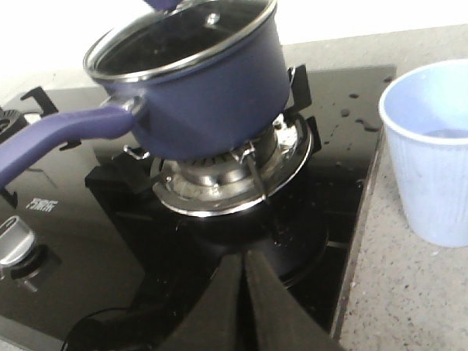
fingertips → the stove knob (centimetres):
34.7
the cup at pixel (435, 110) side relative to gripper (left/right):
right
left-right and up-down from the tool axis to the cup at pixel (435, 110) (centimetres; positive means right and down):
13.0, -2.3
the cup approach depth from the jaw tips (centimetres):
15.9
